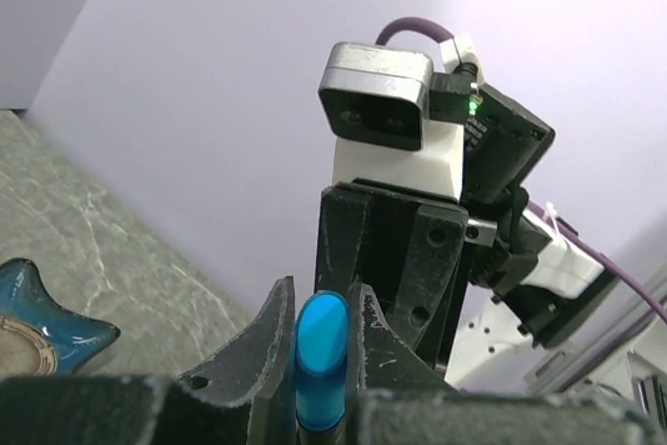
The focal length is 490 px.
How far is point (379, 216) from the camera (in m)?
0.21
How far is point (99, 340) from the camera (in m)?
0.53
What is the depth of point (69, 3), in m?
0.79
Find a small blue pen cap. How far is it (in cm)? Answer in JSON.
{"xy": [321, 345], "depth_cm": 12.7}
